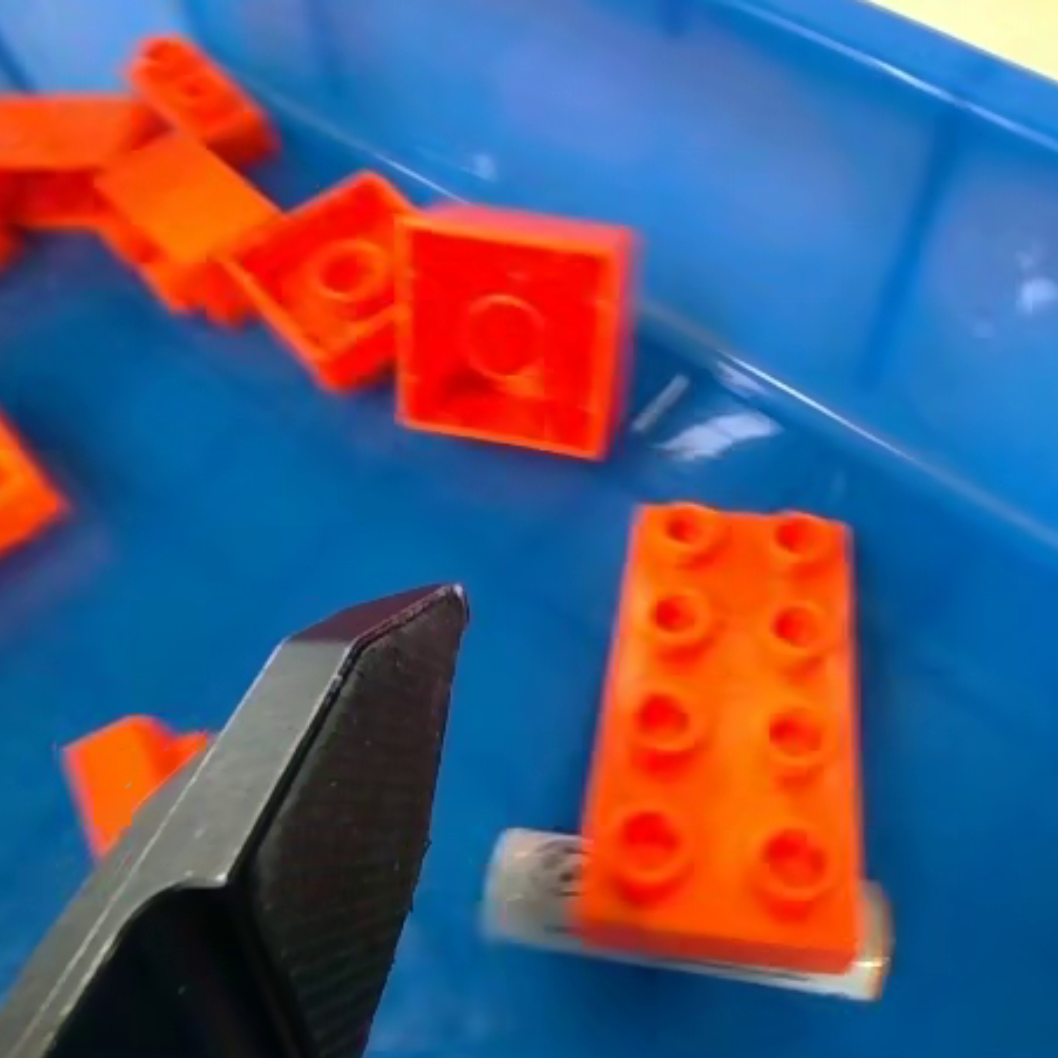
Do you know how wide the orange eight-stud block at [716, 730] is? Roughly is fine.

3 cm.

